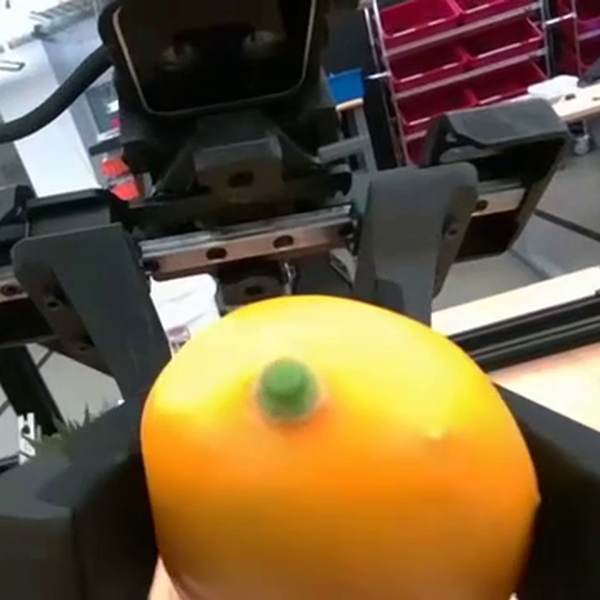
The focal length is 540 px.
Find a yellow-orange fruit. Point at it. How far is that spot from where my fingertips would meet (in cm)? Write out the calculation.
Where the fingertips would meet: at (316, 395), depth ≈ 10.9 cm
Yellow-orange fruit: at (340, 475), depth ≈ 5.8 cm
Ahead = object depth - fingertip depth = 5.8 - 10.9 = -5.1 cm
Right of the fingertips ≈ -0.2 cm
Down from the fingertips ≈ 0.0 cm
Straight-line distance = √(ahead² + right² + down²) = √((-5.1)² + (-0.2)² + 0.0²) = 5.1 cm
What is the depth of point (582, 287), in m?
0.711
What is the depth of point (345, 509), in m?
0.058
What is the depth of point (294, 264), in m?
0.181
